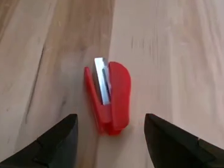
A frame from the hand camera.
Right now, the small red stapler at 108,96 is 0.6 in from the gripper tips.
